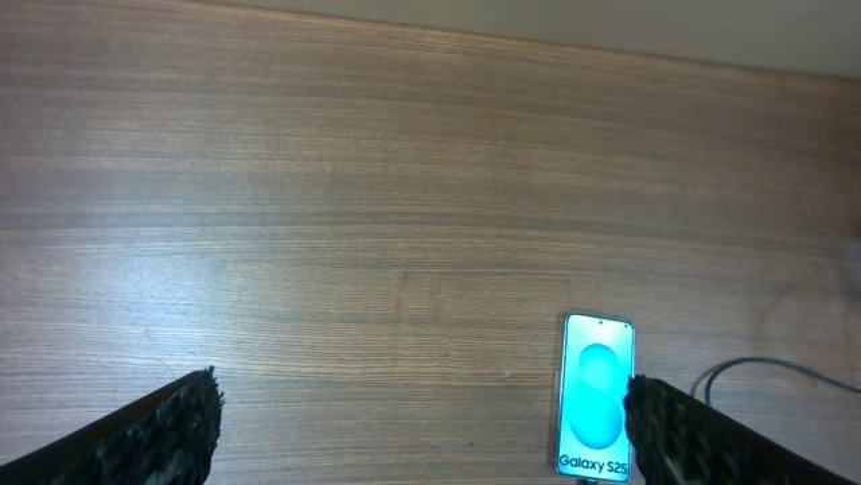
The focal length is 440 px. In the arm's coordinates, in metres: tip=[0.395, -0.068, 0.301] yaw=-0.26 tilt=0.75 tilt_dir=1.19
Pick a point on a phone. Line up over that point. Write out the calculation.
Phone: pixel (593, 456)
Going straight down, the gripper lands at: (389, 378)
Gap right in the picture: about 0.190 m
Gap up in the picture: about -0.067 m
Picture right, in the arm's axes = (cos(yaw), sin(yaw)) = (cos(-0.26), sin(-0.26)) = (0.966, -0.257)
Picture up, in the arm's axes = (-sin(yaw), cos(yaw)) = (0.257, 0.966)
Move = gap right * picture right + gap up * picture up = 0.190 * (0.966, -0.257) + (-0.067) * (0.257, 0.966) = (0.166, -0.114) m
New position = tip + move = (0.395, -0.068) + (0.166, -0.114) = (0.561, -0.182) m
Distance to move = sqrt(0.166^2 + (-0.114)^2) = 0.201 m
Lined up to begin with (within 0.02 m)? 0.201 >= 0.02, so no
